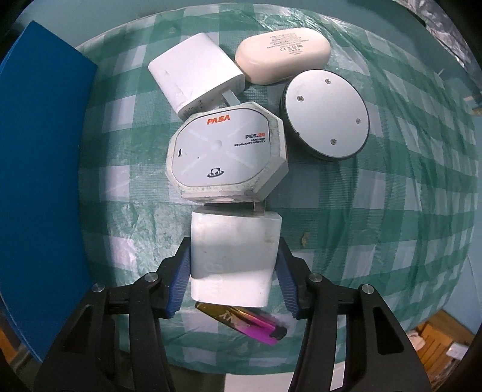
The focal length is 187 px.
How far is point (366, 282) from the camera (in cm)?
12.3
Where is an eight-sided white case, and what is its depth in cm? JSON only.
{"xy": [225, 156], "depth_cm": 8.8}
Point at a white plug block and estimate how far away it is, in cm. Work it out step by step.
Location: (233, 259)
Edge pixels: (190, 255), (276, 259)
Apparent size = √((276 − 190)² + (259 − 255)²) = 86 px
Actual size ≈ 4.8 cm
Distance = focal length × actual size ÷ apparent size = 187 × 4.8 ÷ 86 = 10.4 cm
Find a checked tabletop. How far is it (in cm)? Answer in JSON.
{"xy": [391, 211], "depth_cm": 11.6}
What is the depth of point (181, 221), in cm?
12.7
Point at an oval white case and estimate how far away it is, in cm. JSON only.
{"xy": [283, 57], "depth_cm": 8.9}
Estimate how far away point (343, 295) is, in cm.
6.3
